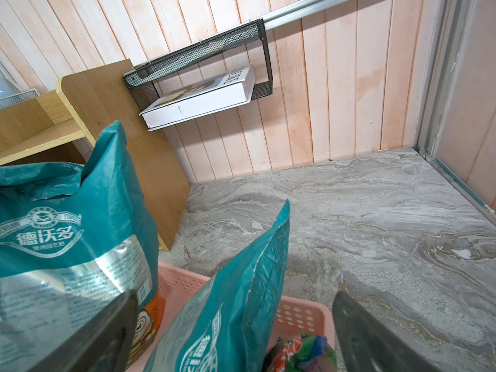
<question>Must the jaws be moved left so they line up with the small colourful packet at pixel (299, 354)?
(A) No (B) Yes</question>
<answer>(A) No</answer>
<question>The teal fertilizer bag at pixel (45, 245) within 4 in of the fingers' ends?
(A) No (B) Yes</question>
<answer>(A) No</answer>
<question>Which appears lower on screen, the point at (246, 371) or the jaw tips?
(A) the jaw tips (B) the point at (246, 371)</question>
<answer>(B) the point at (246, 371)</answer>
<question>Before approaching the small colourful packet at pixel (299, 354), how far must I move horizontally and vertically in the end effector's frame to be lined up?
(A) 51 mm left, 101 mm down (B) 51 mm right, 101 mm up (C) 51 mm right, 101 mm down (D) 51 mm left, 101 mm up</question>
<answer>(C) 51 mm right, 101 mm down</answer>
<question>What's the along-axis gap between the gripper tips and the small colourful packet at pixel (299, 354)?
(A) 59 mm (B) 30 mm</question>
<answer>(B) 30 mm</answer>
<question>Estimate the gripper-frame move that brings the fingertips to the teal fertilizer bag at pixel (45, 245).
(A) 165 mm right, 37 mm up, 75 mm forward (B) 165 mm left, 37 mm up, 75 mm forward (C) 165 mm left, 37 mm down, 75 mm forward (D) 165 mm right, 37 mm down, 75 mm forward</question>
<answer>(C) 165 mm left, 37 mm down, 75 mm forward</answer>
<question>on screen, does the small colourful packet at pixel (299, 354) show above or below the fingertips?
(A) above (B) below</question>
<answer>(B) below</answer>
